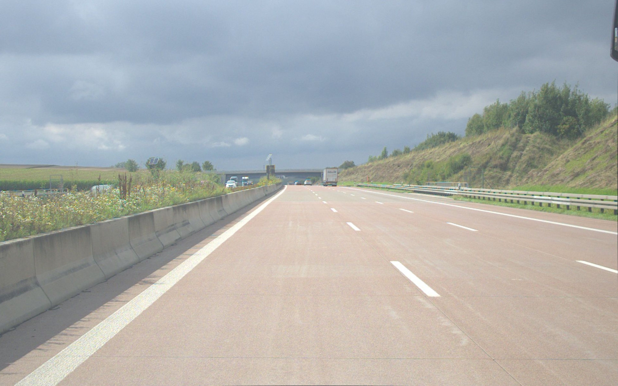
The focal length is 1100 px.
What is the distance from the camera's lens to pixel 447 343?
10.3 meters

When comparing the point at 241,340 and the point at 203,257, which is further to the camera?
the point at 203,257

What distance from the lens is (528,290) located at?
15376 mm

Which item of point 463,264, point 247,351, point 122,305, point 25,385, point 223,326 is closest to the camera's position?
point 25,385

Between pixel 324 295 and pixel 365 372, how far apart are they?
5.64 m

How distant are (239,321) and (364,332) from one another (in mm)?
1503

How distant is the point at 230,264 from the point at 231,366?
10.2 metres

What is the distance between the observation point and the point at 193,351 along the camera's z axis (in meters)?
9.61

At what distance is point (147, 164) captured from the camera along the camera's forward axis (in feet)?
110

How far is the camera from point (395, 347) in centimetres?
1002

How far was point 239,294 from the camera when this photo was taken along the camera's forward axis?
14406 mm

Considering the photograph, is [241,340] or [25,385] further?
[241,340]

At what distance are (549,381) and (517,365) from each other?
650 millimetres

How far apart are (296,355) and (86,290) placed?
5410mm

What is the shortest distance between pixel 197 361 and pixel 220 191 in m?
30.0

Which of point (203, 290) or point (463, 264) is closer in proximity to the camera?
point (203, 290)

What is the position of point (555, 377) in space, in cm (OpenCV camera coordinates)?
(193, 146, 858)

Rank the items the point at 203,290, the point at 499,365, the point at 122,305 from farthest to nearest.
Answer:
the point at 203,290 → the point at 122,305 → the point at 499,365

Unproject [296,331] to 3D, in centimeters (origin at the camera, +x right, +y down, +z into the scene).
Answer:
(-10, 140, 1091)

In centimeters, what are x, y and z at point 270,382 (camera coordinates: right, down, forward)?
(-27, 143, 817)

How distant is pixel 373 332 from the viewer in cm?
1092

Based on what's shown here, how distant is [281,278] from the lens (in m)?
16.7

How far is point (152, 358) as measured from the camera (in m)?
9.30
